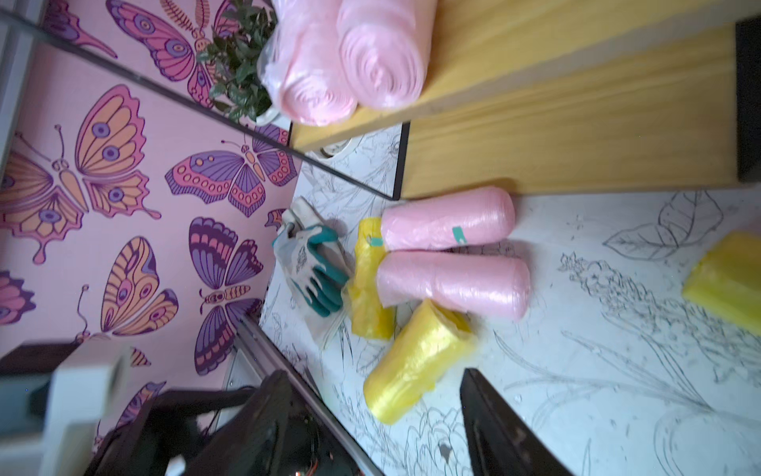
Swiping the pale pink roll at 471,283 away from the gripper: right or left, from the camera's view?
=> right
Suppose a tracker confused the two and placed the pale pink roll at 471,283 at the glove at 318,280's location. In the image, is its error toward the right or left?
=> left
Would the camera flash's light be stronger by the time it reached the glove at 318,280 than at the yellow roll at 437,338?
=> no
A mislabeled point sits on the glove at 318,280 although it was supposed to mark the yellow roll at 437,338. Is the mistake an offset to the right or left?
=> left
